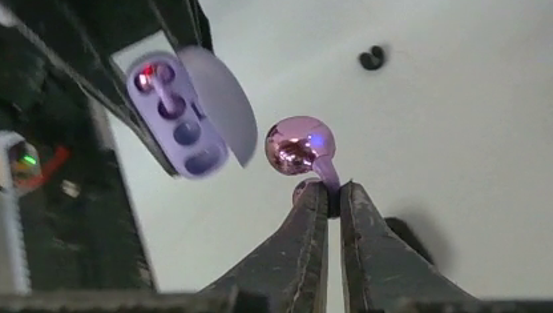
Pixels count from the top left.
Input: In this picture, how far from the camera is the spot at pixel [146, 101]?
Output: Its depth is about 27 centimeters.
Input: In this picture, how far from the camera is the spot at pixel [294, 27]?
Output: Its depth is about 61 centimeters.
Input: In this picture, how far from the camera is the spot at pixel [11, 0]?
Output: Its depth is about 24 centimeters.
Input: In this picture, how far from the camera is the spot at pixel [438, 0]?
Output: Its depth is about 56 centimeters.
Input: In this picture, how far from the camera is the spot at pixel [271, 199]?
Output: Its depth is about 54 centimeters.
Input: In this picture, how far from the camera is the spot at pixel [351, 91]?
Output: Its depth is about 55 centimeters.
